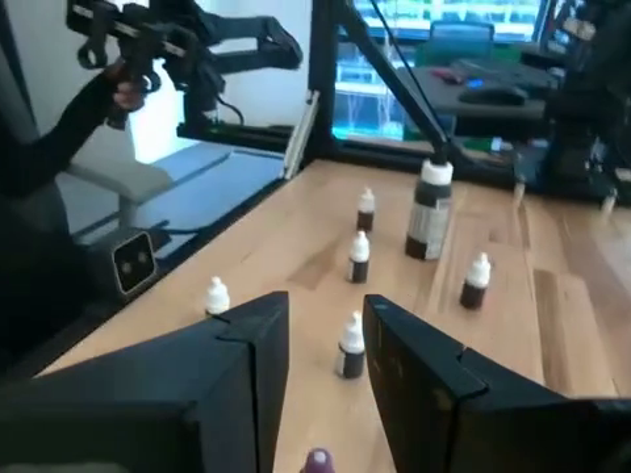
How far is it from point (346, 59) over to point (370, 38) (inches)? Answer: roughly 1.7in
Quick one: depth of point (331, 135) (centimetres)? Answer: roughly 69.1cm
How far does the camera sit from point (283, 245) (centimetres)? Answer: roughly 45.0cm
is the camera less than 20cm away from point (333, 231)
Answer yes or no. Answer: no
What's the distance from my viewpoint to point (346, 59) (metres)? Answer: roughly 0.634m
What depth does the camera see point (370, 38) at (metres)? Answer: roughly 0.610m
